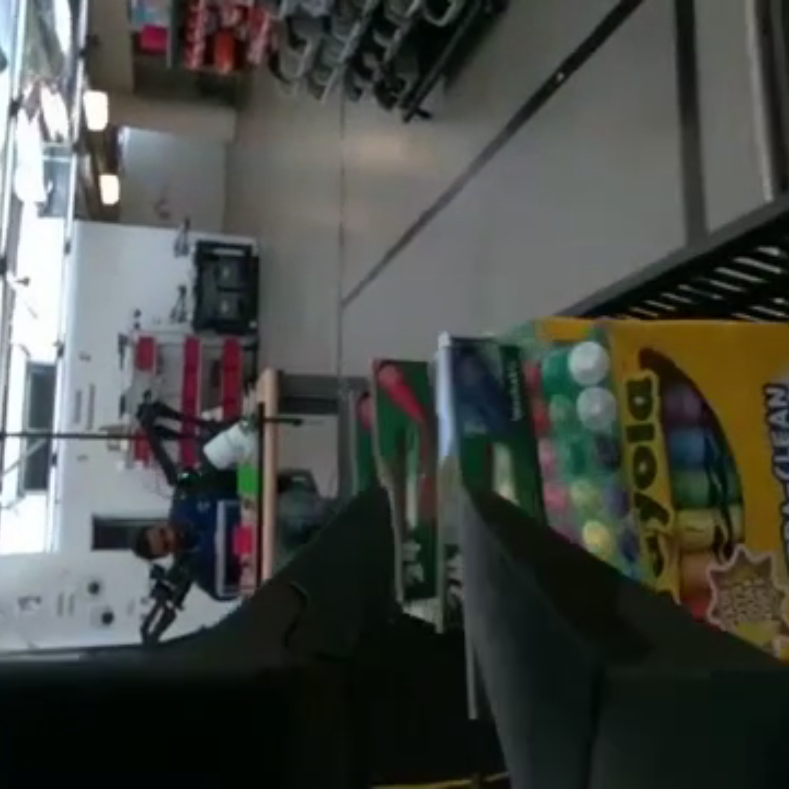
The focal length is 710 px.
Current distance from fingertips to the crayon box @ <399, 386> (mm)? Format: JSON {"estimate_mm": 94}
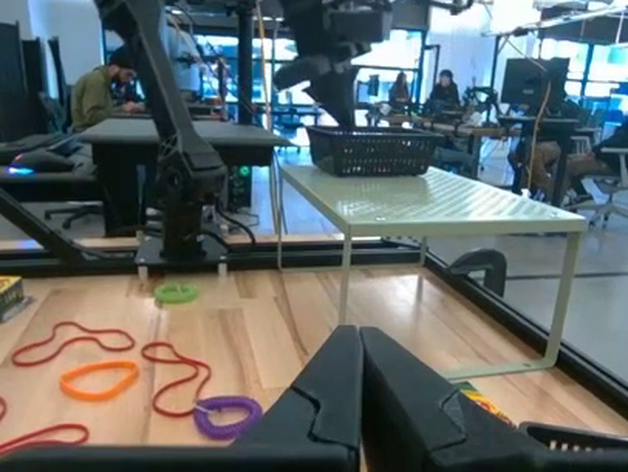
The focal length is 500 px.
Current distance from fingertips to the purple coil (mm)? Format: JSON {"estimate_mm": 333}
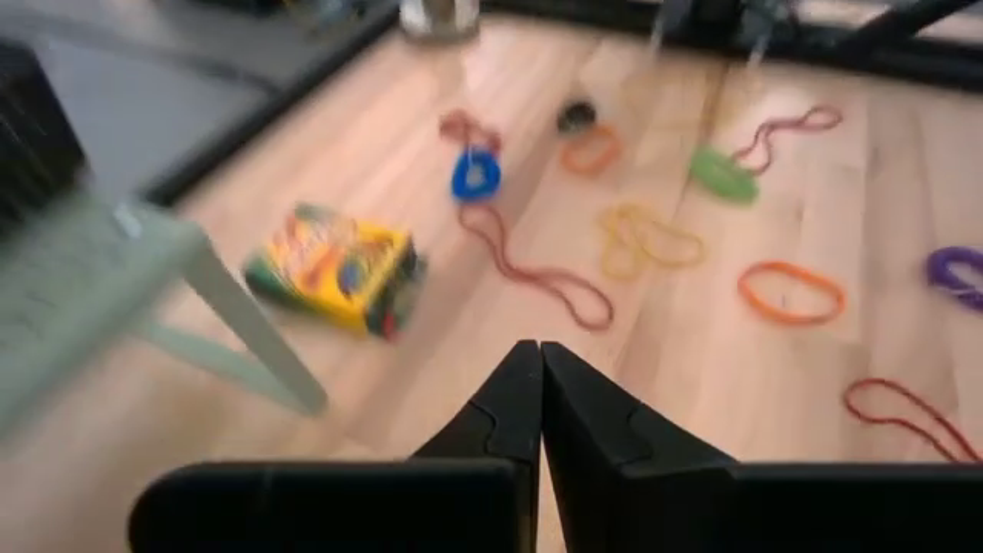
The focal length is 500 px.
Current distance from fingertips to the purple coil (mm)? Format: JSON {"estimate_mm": 403}
